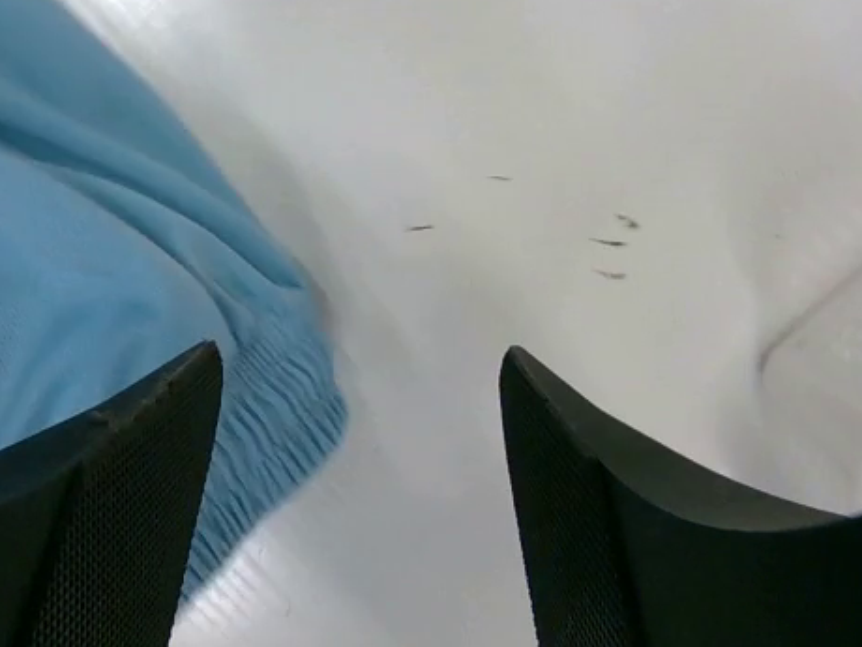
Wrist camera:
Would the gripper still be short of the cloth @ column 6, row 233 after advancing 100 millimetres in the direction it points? No.
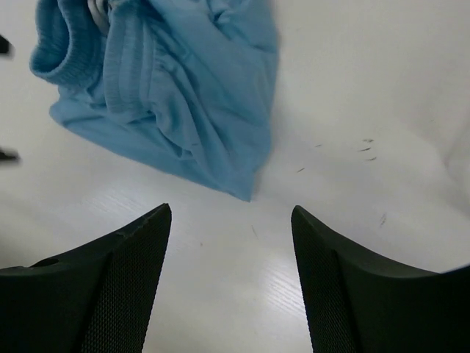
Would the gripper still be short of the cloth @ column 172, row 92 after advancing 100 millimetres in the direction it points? Yes.
